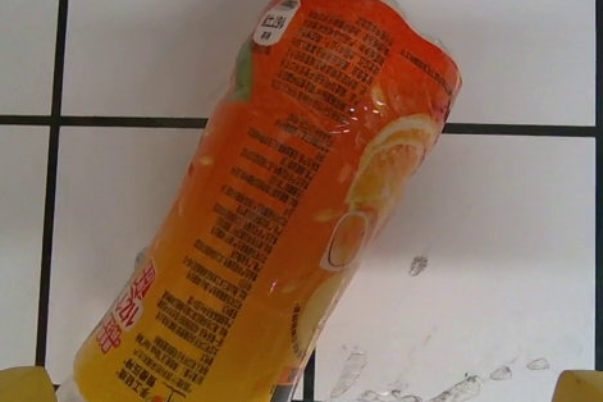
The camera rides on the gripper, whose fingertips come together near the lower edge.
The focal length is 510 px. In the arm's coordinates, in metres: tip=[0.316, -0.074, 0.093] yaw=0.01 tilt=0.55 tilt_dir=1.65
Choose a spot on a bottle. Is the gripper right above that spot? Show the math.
Bottle: at (174, 401)
Going straight down, the gripper lands at: (308, 352)
Error right in the picture ≈ -0.032 m
Error up in the picture ≈ -0.010 m
Picture right, in the arm's axes = (cos(yaw), sin(yaw)) = (cos(0.01), sin(0.01)) = (1.000, 0.010)
Picture up, in the arm's axes = (-sin(yaw), cos(yaw)) = (-0.010, 1.000)
Move = error right × picture right + error up × picture up = -0.032 × (1.000, 0.010) + (-0.010) × (-0.010, 1.000) = (-0.032, -0.010) m
Goal = tip + move = (0.316, -0.074) + (-0.032, -0.010) = (0.284, -0.084) m
Distance to move = √((-0.032)² + (-0.010)²) = 0.034 m
Lined up (within 0.02 m)? 0.034 ≥ 0.02, so no
